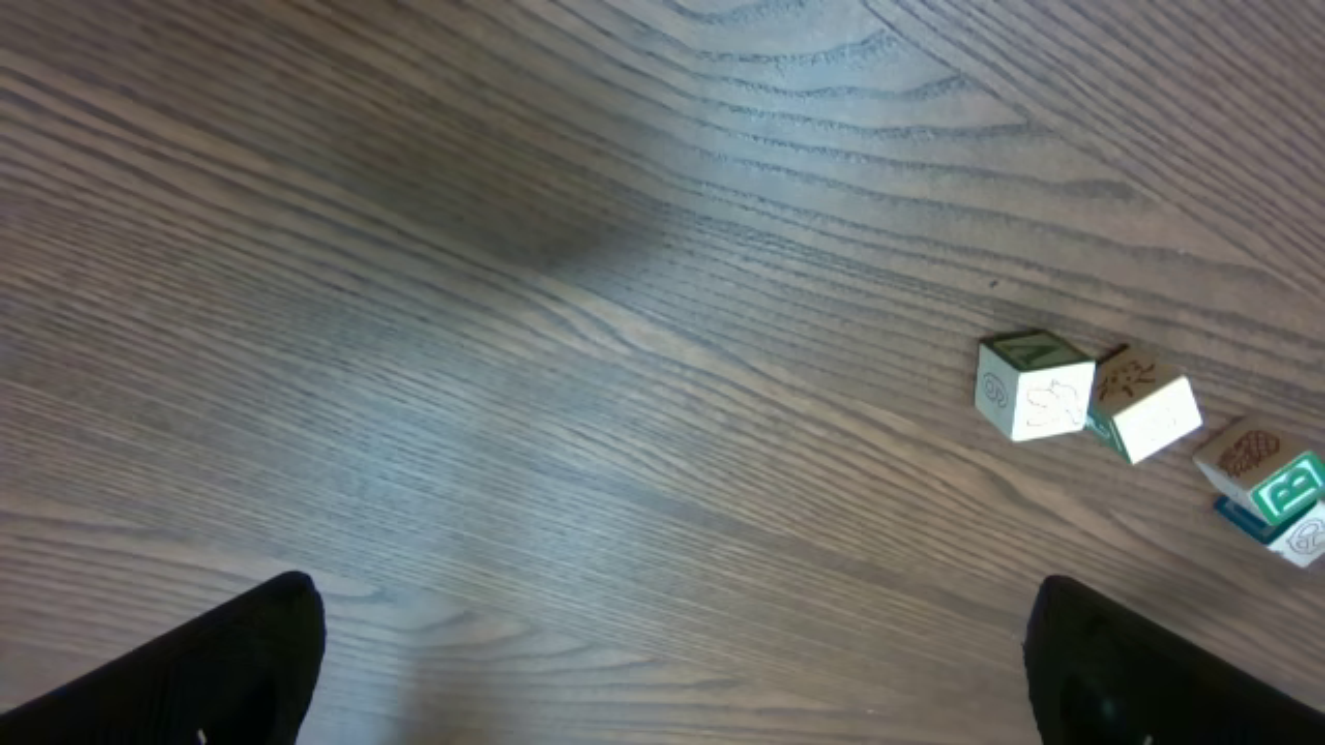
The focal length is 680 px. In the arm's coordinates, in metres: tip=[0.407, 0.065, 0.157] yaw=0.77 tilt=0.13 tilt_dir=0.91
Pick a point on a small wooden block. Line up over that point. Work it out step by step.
Small wooden block: pixel (1257, 464)
Where the gripper would land: (608, 276)
Error right in the picture ≈ 0.279 m
Error up in the picture ≈ -0.085 m
Picture right, in the arm's axes = (cos(yaw), sin(yaw)) = (cos(0.77), sin(0.77)) = (0.718, 0.696)
Picture up, in the arm's axes = (-sin(yaw), cos(yaw)) = (-0.696, 0.718)
Move = error right · picture right + error up · picture up = 0.279 · (0.718, 0.696) + (-0.085) · (-0.696, 0.718) = (0.259, 0.133) m
Target = tip + move = (0.407, 0.065) + (0.259, 0.133) = (0.666, 0.198) m
Distance to move = √(0.259² + 0.133²) = 0.291 m
Already lined up (within 0.02 m)? 0.291 ≥ 0.02, so no
